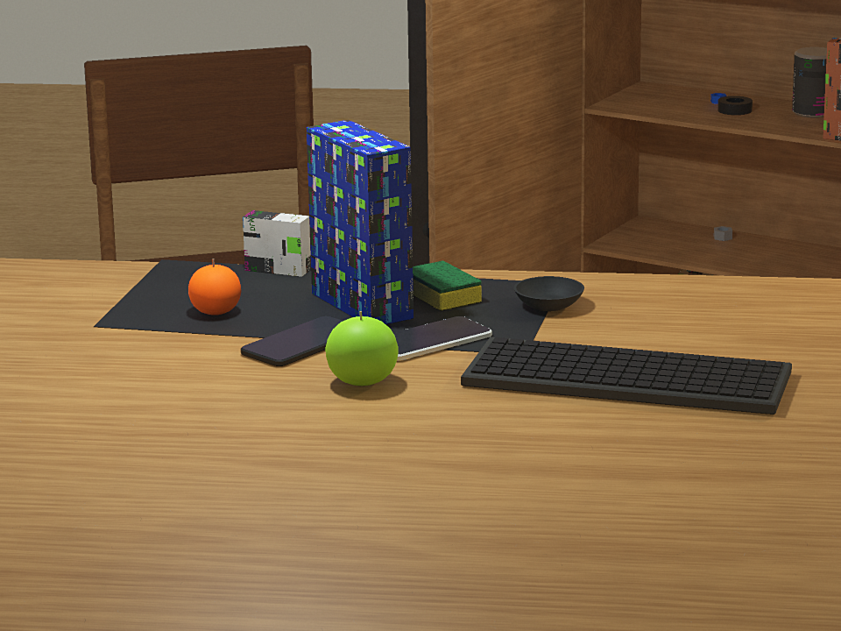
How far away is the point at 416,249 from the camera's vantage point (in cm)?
512.8

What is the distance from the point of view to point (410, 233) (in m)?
2.851

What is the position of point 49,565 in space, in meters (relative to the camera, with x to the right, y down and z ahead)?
(-0.357, 0.240, 2.260)

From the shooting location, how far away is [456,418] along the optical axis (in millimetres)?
2590

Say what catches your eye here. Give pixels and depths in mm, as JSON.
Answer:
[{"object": "keyboard", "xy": [629, 375], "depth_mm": 2654}, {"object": "box", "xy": [277, 243], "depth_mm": 3041}]

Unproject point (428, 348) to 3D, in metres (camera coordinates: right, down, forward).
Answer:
(0.010, 0.039, 2.773)

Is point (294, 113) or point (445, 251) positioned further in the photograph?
point (294, 113)

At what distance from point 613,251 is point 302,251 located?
1.302m

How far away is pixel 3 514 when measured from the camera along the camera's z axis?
2.373 m

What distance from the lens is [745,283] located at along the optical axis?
2.997m

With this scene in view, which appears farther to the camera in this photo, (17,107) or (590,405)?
(17,107)

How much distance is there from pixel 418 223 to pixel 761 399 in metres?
2.564

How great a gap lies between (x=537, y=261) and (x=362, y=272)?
4.393ft

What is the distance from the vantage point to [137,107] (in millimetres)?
4339

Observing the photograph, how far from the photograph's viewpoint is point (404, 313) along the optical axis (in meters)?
2.880

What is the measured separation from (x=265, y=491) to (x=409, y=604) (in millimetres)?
298

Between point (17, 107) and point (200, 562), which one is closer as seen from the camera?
point (200, 562)

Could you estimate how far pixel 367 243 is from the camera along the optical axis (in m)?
2.828
